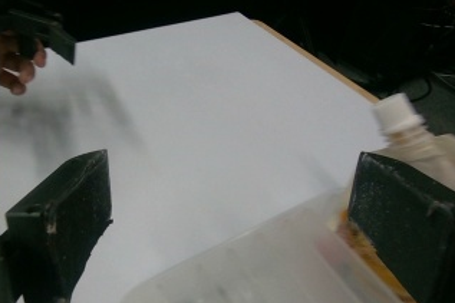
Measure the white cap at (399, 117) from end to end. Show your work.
Real size ~ 1.8 cm
Edges: (391, 97), (404, 129)
Apparent size = sqrt((404 - 391)**2 + (129 - 97)**2) = 35 px
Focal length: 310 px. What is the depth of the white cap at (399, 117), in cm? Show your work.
Depth = focal length * real size / apparent size = 310 * 1.8 / 35 = 15.9 cm
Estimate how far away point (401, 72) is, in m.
1.557
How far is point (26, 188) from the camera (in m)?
0.335
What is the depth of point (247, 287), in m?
0.260
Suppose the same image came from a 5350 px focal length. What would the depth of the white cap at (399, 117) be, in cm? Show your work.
Depth = focal length * real size / apparent size = 5350 * 1.8 / 35 = 275.1 cm
